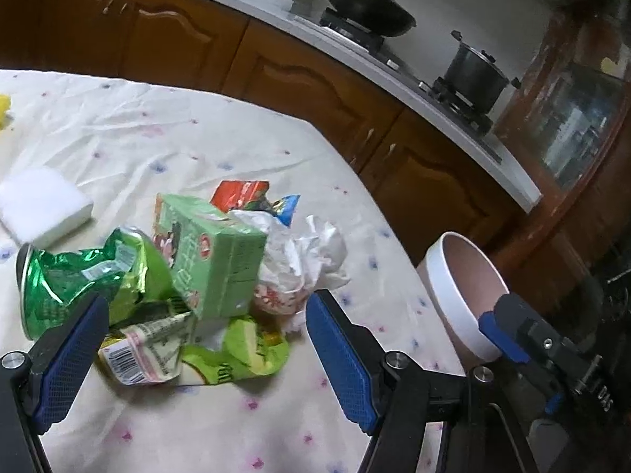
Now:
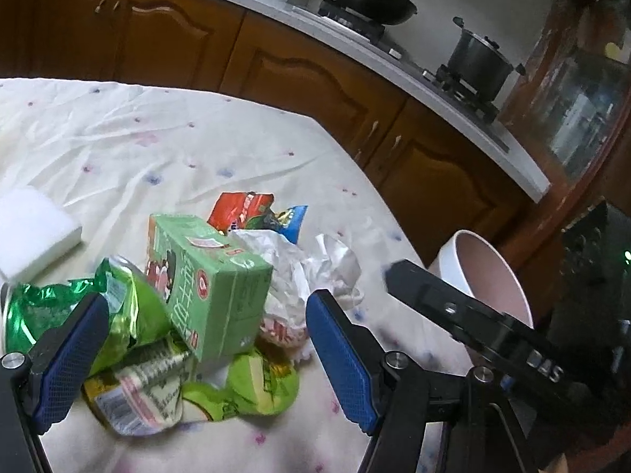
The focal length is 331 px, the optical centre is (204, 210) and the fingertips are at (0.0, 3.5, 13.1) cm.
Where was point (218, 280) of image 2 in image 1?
[220, 241]
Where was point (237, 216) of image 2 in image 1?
[235, 202]
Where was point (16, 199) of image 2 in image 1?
[31, 177]
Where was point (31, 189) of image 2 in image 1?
[47, 168]
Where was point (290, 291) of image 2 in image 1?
[282, 262]
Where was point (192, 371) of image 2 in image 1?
[191, 333]
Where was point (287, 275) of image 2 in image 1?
[280, 250]
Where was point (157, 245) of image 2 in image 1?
[163, 220]
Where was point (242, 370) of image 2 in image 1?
[237, 334]
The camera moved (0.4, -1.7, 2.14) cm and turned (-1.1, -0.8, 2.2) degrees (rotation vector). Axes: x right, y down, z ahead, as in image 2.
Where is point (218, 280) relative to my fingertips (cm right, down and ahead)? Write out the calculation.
Match in image 1: (220, 241)
Lens distortion: small
Without the rotation = (220, 241) rotated by (1.1, 0.8, -2.2) degrees = (226, 234)
Shift in y = 234 - 280 = -46 px
Pixels from centre = 234 - 210 = 24 px
Depth = (focal length * move down - pixels from centre * move ahead) / shift = (331 * (-1.7) - 24 * 2.14) / (-46) = (-562.7 - 51.36) / (-46) = -614.06 / (-46) = 13.3 cm
Right of the camera = (x - centre x) * depth / focal length = (218 - 204) * 13.3 / 331 = 0.6 cm
Down from the camera = (y - centre y) * depth / focal length = (280 - 210) * 13.3 / 331 = 2.8 cm
Offset = (right, down, depth) - fingertips = (0.6, 2.8, 13.3) - (0.0, 3.5, 13.1) = (0.6, -0.7, 0.2) cm
If I closed now, would that point be between the fingertips? yes
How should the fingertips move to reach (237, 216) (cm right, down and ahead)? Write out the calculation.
Match in image 1: (235, 202)
Lens distortion: small
Without the rotation = (235, 202) rotated by (1.1, 0.8, -2.2) degrees = (239, 194)
Shift in y = 194 - 216 = -22 px
Pixels from centre = 194 - 210 = -16 px
Depth = (focal length * move down - pixels from centre * move ahead) / shift = (331 * (-1.7) - (-16) * 2.14) / (-22) = (-562.7 - (-34.24)) / (-22) = -528.46 / (-22) = 24.0 cm
Right of the camera = (x - centre x) * depth / focal length = (237 - 204) * 24.0 / 331 = 2.4 cm
Down from the camera = (y - centre y) * depth / focal length = (216 - 210) * 24.0 / 331 = 0.4 cm
Offset = (right, down, depth) - fingertips = (2.4, 0.4, 24.0) - (0.0, 3.5, 13.1) = (2.4, -3.1, 10.9) cm
If I closed now, would that point be between the fingertips? no
